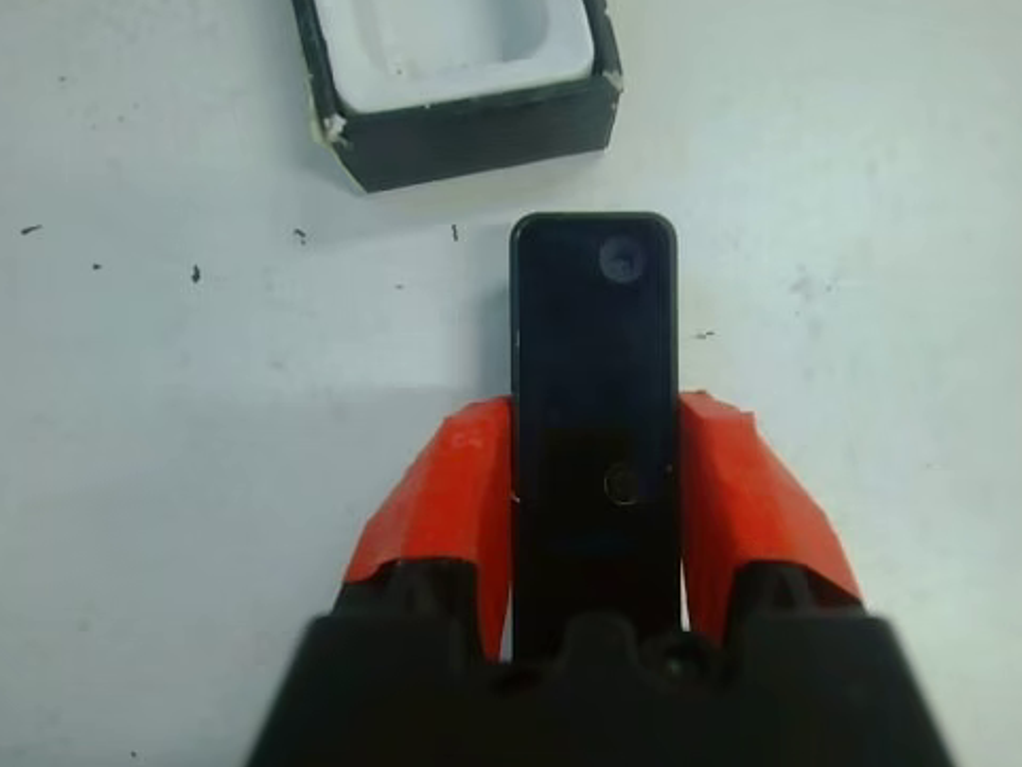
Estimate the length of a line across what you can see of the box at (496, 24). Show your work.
Actual size ~ 4.8 cm
Edge pixels: (305, 60), (605, 4)
Size in the image = sqrt((605 - 305)**2 + (60 - 4)**2) = 305 px
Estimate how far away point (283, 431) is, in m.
0.115
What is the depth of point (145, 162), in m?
0.113
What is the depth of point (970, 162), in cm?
12.8
